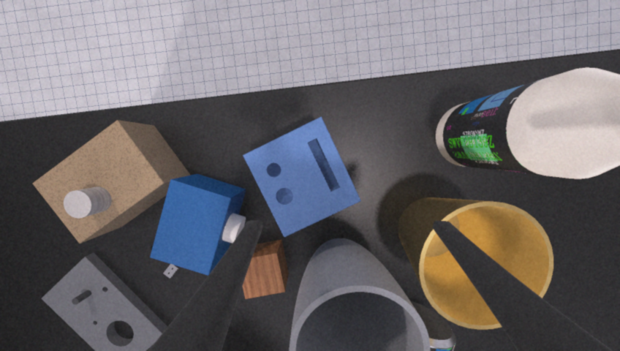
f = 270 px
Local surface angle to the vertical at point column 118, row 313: 90°
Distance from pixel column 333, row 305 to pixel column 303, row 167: 14.7 centimetres
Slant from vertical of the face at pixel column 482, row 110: 0°
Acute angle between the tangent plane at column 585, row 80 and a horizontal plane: 62°
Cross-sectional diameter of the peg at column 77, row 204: 2.1 centimetres
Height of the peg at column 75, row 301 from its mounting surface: 1.6 centimetres
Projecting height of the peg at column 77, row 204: 2.1 centimetres
